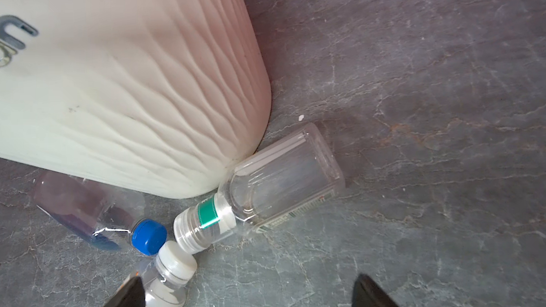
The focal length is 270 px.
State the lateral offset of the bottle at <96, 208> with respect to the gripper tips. 0.152m to the left
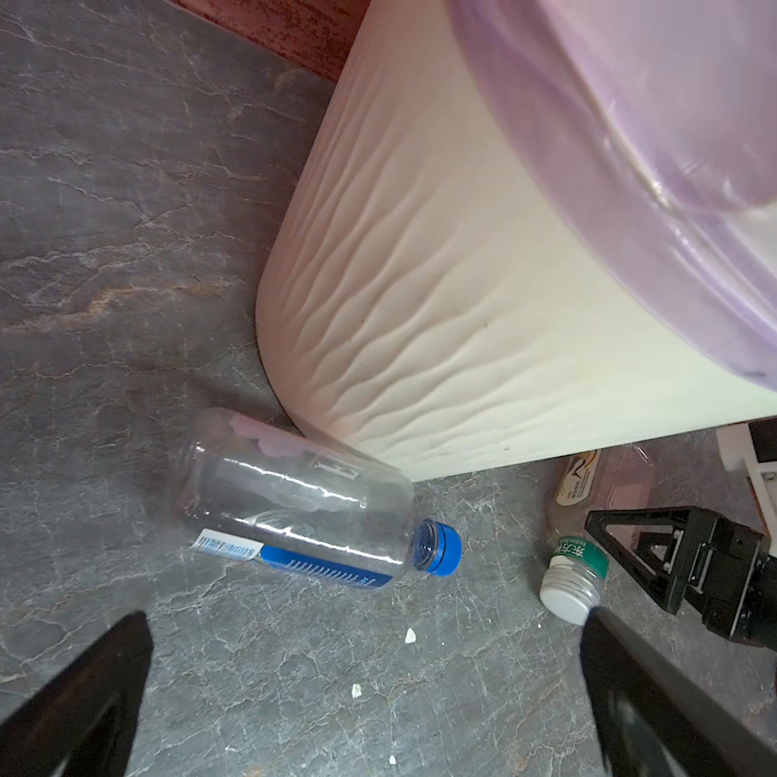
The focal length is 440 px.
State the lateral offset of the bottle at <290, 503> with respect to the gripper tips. 0.035m to the left
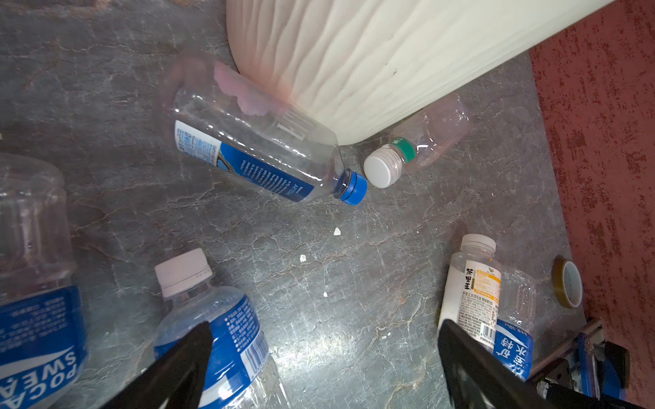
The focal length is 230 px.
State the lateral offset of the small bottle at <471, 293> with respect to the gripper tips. 0.180m to the right
